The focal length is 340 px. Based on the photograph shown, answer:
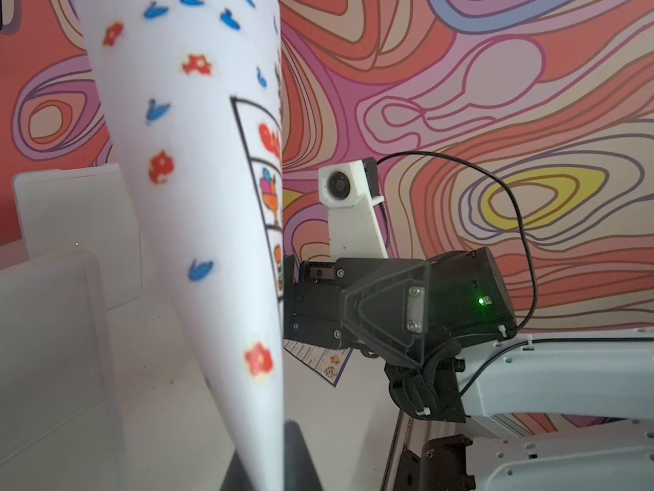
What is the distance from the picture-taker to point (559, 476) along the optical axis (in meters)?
0.37

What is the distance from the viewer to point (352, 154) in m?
0.65

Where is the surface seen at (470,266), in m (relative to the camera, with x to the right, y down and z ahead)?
(0.120, 0.017, 0.325)

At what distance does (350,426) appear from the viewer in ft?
1.82

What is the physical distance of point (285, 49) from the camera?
62.2 cm

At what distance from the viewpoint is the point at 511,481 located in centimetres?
38.3

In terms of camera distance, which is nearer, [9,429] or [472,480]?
[9,429]

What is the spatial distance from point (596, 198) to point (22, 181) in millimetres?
766

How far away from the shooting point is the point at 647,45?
19.27 inches

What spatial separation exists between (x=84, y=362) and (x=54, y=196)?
0.26 m

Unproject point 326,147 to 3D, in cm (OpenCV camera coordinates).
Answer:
(-0.7, -17.4, 65.9)

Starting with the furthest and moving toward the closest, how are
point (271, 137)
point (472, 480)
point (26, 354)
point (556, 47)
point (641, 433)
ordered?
point (556, 47) → point (472, 480) → point (641, 433) → point (26, 354) → point (271, 137)

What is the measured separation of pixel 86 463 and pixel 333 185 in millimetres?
313

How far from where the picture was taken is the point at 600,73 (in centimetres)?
51.0

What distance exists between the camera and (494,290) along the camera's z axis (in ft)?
1.03

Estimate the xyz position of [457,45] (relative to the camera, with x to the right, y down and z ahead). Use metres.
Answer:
(0.183, -0.273, 0.543)

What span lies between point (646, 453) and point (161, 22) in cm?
46.5

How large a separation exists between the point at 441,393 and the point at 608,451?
154 mm

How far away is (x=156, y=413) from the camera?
0.43 meters

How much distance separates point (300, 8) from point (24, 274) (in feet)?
1.93

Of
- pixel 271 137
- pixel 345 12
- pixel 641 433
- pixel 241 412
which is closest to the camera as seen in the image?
pixel 241 412

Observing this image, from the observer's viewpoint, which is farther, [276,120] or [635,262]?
[635,262]

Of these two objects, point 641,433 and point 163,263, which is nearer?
point 163,263
